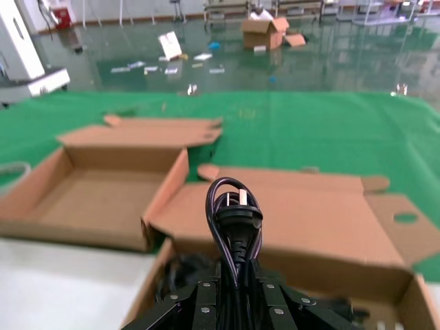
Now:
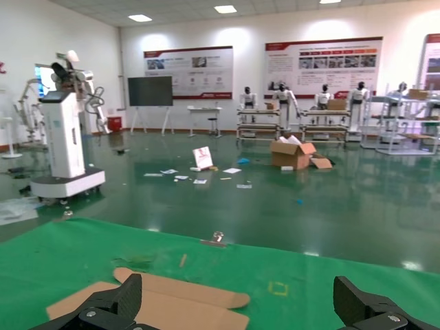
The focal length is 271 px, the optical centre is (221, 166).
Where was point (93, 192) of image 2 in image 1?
[61, 91]
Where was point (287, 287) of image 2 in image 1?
[254, 112]
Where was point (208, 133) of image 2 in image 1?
[173, 20]
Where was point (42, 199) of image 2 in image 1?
[8, 106]
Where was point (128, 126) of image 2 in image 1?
[78, 19]
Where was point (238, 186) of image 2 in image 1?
[211, 71]
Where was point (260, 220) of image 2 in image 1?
hidden
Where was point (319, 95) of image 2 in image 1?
out of view
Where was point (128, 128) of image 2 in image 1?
[79, 23]
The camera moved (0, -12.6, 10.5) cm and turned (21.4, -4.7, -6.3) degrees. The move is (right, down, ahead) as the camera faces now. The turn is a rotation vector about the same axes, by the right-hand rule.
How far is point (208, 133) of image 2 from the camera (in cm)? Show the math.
Match in image 1: (173, 20)
Lens distortion: small
Corrected for the turn = (173, 20) rotated by (-21.4, 4.7, 6.3) degrees = (209, 131)
Parallax in y = 131 - 133 = -2 px, too small to triangulate
Estimated depth ≈ 790.9 cm
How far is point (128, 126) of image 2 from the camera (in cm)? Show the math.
Match in image 1: (78, 19)
Lens distortion: small
Corrected for the turn = (78, 19) rotated by (-21.4, 4.7, 6.3) degrees = (130, 124)
Parallax in x = 130 - 128 = 2 px, too small to triangulate
Estimated depth ≈ 859.2 cm
